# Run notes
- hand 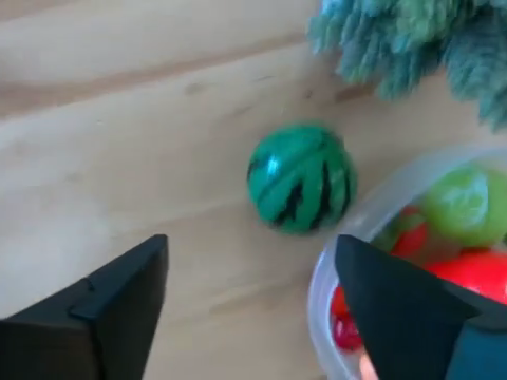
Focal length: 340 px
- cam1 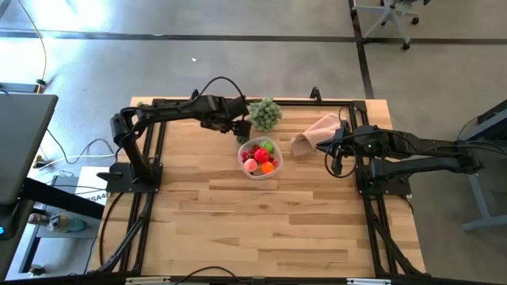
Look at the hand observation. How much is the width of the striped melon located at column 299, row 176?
It's about 6.3 cm across.

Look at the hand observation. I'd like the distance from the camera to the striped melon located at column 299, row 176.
Approximately 19.1 cm.

